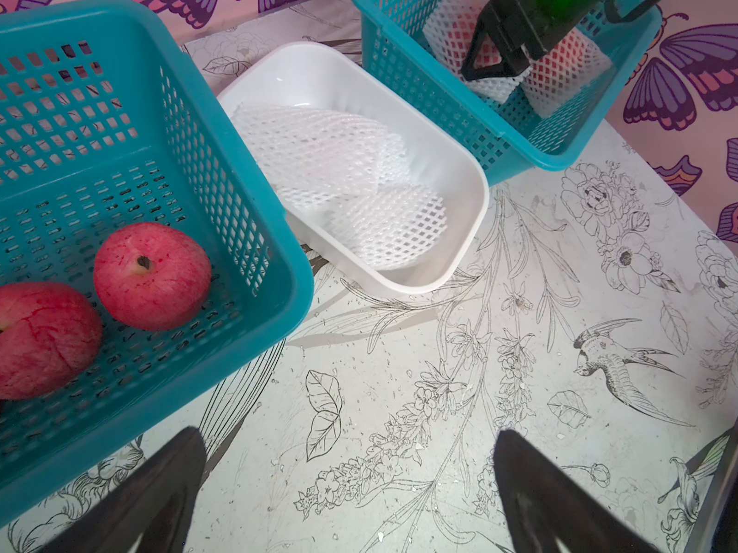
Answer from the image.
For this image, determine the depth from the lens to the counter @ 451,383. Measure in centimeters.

30 cm

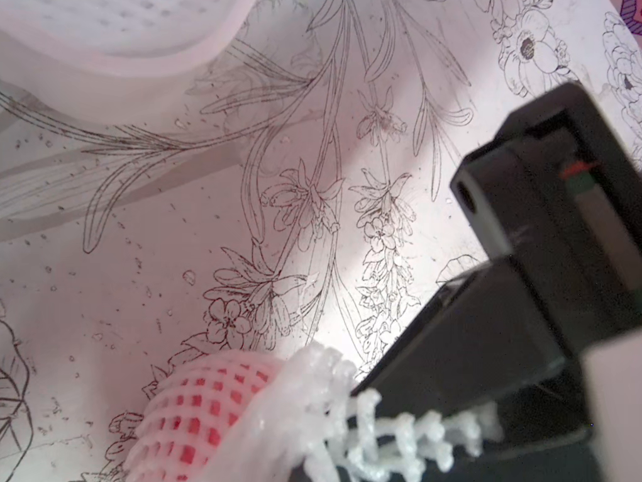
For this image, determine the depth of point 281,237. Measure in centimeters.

22 cm

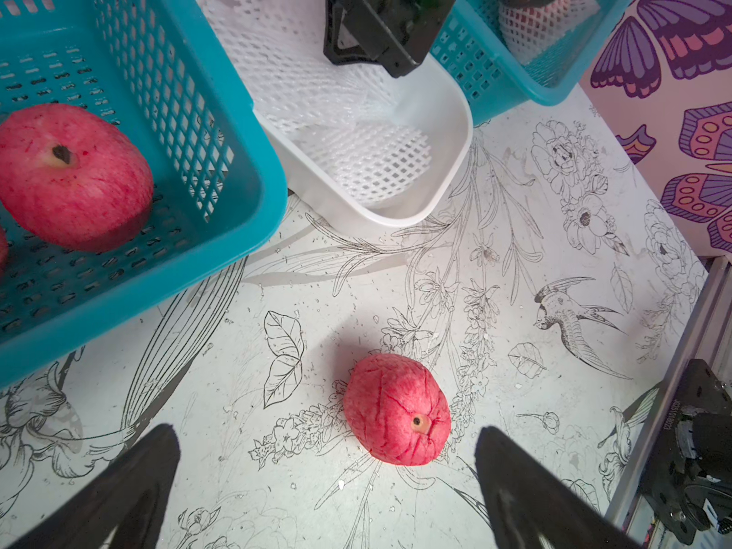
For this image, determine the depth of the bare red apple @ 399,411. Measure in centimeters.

20 cm

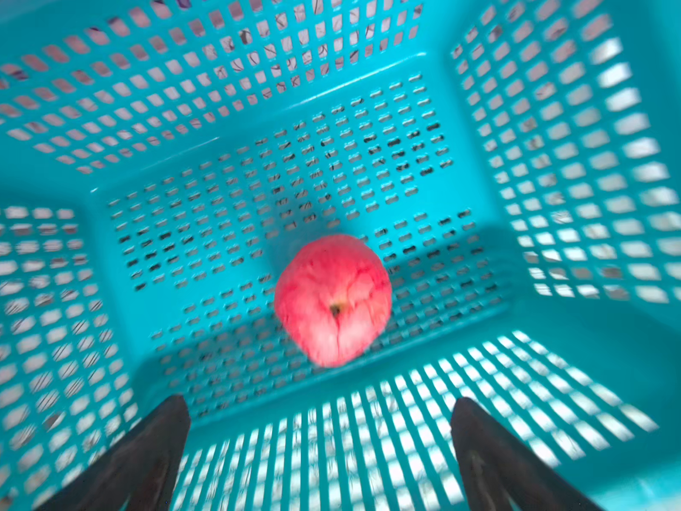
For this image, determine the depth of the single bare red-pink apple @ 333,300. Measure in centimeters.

14 cm

